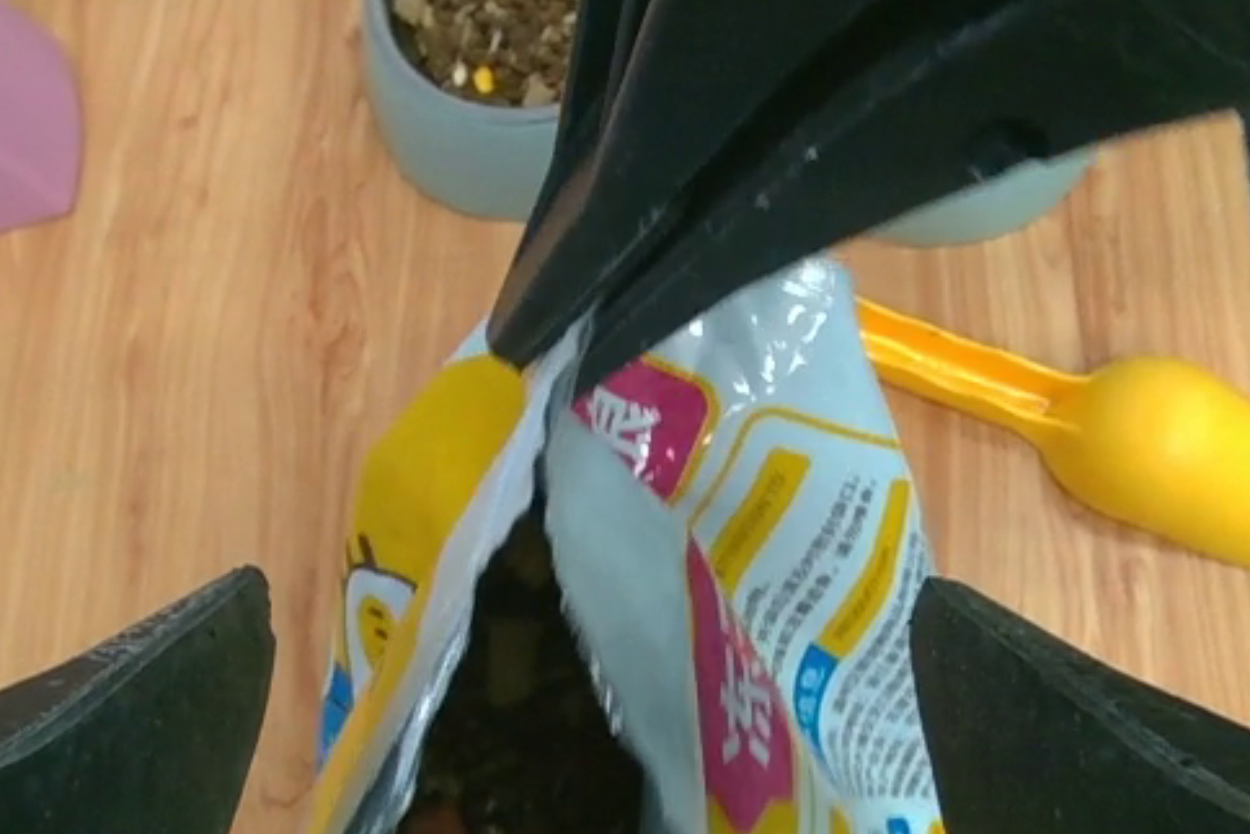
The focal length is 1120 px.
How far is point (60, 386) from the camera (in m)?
0.471
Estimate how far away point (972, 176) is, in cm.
11.2
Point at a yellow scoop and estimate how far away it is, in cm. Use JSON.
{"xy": [1186, 460], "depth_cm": 37.4}
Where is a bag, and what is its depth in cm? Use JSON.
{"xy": [729, 520], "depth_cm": 20.6}
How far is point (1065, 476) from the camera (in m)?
0.401
